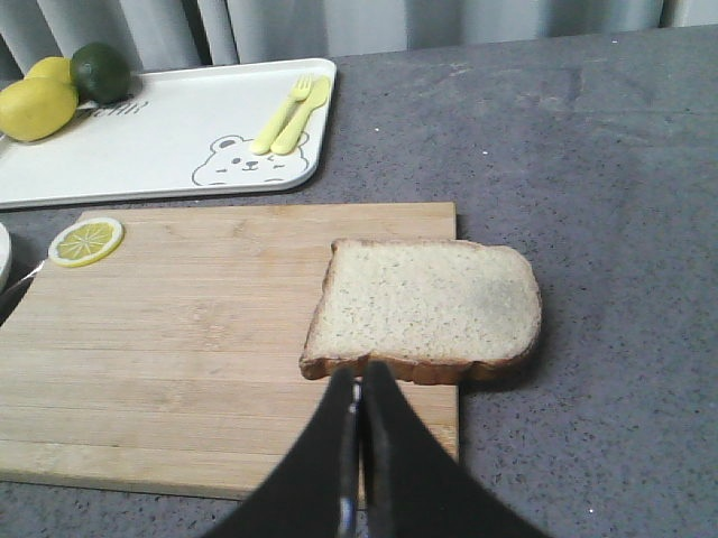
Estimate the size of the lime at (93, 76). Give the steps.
Actual size ≈ 6.3 cm
Edges: (76, 85), (125, 61)
Size in pixels = √((125 - 76)² + (85 - 61)²) = 55 px
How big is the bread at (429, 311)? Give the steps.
Actual size ≈ 13.4 cm
Edges: (316, 310), (540, 313)
Size in pixels = √((540 - 316)² + (313 - 310)²) = 224 px
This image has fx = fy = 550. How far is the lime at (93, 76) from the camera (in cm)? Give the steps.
Distance from the camera = focal length · actual size / size in pixels = 550 · 6.3 / 55 = 63.0 cm
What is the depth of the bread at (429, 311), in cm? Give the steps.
Distance from the camera = focal length · actual size / size in pixels = 550 · 13.4 / 224 = 32.9 cm
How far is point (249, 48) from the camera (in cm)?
73.0
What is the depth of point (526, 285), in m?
0.34
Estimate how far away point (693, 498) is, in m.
0.27
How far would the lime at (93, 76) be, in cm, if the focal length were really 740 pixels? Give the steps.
Distance from the camera = focal length · actual size / size in pixels = 740 · 6.3 / 55 = 84.8 cm
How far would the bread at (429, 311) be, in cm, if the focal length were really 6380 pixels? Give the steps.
Distance from the camera = focal length · actual size / size in pixels = 6380 · 13.4 / 224 = 381.7 cm
